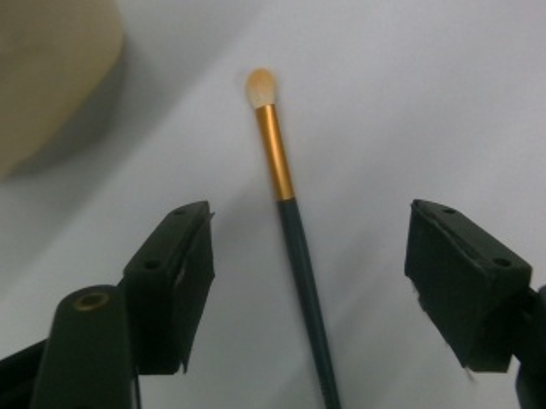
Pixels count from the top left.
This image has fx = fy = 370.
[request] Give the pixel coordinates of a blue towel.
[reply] The camera can't see the blue towel from here.
[request] Find a gold-banded brush. Give the pixel, then the depth in inches.
[reply] (289, 213), 5 inches
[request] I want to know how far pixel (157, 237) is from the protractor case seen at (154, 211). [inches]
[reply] This photo doesn't show any protractor case.
